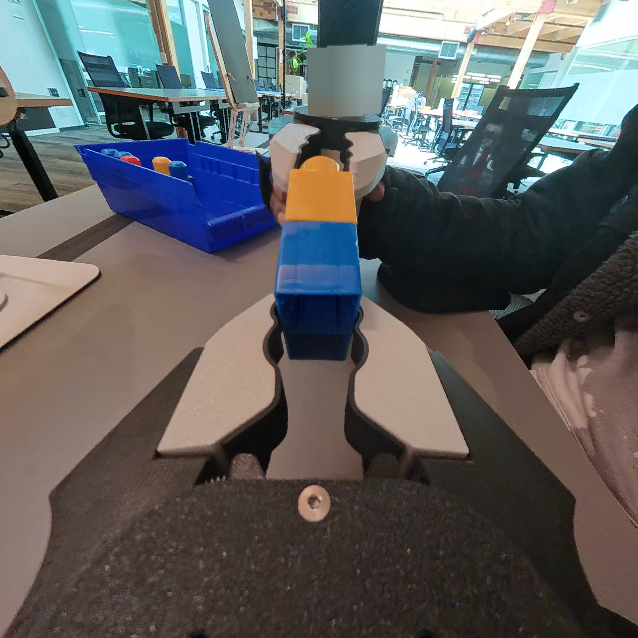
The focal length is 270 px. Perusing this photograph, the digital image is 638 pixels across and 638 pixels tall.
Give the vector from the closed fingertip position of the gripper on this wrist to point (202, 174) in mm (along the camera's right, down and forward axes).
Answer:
(-253, -306, 439)

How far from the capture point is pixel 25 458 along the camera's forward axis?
176mm

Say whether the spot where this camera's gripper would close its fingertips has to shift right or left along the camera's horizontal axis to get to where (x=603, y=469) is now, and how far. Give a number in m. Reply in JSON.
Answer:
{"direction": "right", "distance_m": 0.222}

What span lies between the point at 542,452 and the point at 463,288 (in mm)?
204

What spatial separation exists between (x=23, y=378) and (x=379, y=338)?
295 mm

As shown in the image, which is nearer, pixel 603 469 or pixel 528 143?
pixel 603 469

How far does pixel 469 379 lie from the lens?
0.262 m

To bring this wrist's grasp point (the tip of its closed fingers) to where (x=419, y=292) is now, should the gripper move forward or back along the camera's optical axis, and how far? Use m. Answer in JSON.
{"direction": "forward", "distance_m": 0.198}

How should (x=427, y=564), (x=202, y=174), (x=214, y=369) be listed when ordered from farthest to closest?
(x=202, y=174), (x=214, y=369), (x=427, y=564)

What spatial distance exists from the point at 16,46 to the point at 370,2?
6.627 meters

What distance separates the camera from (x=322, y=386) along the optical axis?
241 millimetres

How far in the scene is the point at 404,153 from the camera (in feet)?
14.312

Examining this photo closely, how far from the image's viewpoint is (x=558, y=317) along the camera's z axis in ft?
0.907

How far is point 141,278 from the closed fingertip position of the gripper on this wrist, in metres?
0.304

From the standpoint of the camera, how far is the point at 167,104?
2.724m

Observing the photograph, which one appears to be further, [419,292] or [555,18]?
[555,18]

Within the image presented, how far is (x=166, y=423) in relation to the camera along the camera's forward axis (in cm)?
6.7

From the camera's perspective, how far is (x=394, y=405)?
7.3 cm

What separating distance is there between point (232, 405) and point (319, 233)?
7.3cm

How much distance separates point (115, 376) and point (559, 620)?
284 millimetres

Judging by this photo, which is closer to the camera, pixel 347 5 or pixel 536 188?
pixel 347 5

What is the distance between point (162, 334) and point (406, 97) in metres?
6.485

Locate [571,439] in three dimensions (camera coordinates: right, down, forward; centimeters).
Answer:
(20.9, 10.0, 22.2)

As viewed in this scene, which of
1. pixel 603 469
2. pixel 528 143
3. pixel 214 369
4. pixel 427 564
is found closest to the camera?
pixel 427 564

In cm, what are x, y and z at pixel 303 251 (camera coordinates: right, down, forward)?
(-0.6, -2.6, 10.5)

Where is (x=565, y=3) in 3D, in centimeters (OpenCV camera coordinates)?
(408.5, -522.5, 443.8)

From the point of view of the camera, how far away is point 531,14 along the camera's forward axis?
4688mm
